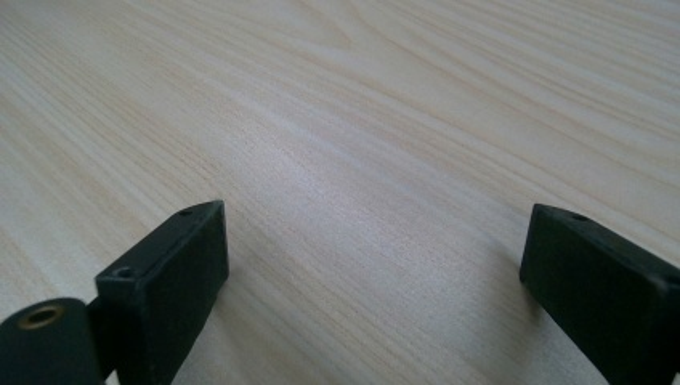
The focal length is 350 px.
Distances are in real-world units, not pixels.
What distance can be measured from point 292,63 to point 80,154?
0.276 ft

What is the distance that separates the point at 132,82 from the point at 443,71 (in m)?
0.124

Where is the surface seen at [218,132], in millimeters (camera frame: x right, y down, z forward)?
(-43, -22, 125)

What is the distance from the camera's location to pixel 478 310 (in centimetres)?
9.5

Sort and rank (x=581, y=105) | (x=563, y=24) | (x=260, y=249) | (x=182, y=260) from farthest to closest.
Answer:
(x=563, y=24) > (x=581, y=105) > (x=260, y=249) > (x=182, y=260)

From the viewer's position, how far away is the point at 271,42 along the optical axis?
0.487 ft

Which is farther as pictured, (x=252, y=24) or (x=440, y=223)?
(x=252, y=24)

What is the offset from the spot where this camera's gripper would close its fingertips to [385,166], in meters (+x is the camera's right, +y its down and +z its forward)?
(0.007, -0.015, 0.006)

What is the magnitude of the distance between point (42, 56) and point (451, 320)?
0.186m

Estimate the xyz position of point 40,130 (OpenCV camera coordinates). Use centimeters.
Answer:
(-10.9, -2.2, 12.6)

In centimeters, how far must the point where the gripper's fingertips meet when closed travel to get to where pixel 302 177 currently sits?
2.4

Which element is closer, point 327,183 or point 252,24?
point 327,183

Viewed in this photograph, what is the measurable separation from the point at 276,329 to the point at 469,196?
7.1 centimetres

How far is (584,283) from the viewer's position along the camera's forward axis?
0.069m

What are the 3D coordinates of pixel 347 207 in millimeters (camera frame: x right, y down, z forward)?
(2, 5, 111)

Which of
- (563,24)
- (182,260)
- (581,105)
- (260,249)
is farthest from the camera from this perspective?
(563,24)

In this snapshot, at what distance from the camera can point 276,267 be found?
101 millimetres

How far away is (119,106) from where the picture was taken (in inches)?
5.17

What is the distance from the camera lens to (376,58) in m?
0.143

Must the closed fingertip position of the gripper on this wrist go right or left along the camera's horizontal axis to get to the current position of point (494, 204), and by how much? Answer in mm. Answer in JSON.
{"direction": "right", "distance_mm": 41}

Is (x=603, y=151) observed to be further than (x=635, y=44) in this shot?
No

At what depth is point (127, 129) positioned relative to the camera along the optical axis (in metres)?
0.126

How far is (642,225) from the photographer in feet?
0.351

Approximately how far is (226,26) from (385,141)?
92mm

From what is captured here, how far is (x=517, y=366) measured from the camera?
8.9 cm

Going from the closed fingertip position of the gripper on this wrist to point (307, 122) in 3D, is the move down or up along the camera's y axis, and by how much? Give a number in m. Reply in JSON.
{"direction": "up", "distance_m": 0.032}

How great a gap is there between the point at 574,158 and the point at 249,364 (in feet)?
0.402
